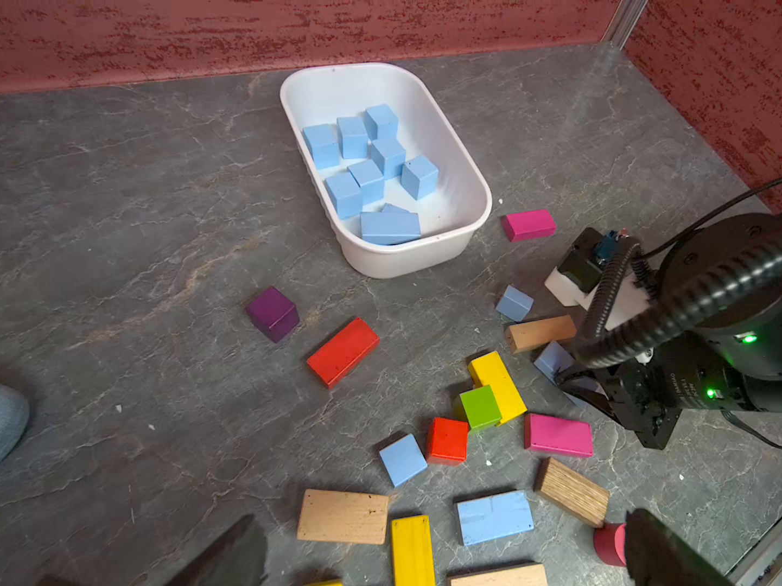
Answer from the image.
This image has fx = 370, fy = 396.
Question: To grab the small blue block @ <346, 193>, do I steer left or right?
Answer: left

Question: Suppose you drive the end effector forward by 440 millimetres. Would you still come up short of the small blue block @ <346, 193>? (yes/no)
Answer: no

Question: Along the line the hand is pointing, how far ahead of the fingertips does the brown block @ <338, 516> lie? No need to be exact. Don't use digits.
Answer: one hundred nine millimetres

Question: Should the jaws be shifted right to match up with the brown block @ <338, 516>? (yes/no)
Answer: no

